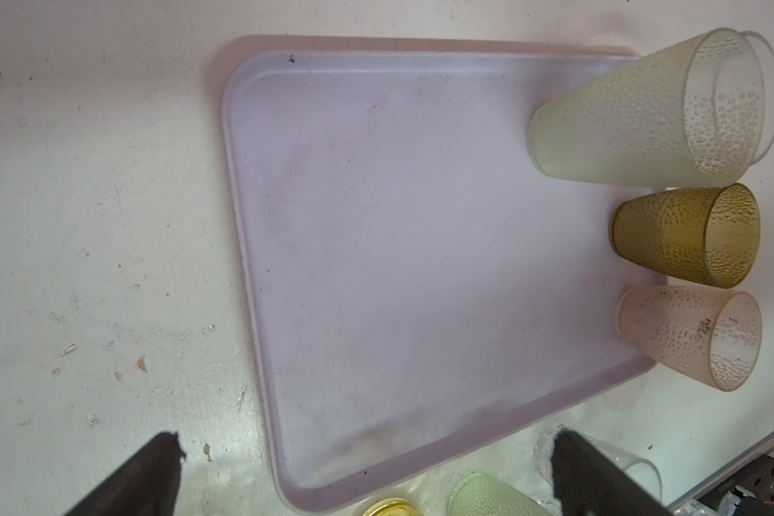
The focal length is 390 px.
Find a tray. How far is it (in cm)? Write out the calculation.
Pixel: (437, 279)
Edge pixels: (421, 52), (478, 446)
Size in pixels = sqrt((478 - 421)^2 + (446 - 52)^2) = 398 px
True size ≈ 27.4 cm
Distance from the camera = focal length * true size / size in pixels = 390 * 27.4 / 398 = 26.8 cm
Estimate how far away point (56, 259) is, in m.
0.194
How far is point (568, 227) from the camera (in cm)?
32.8
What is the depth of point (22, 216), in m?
0.187
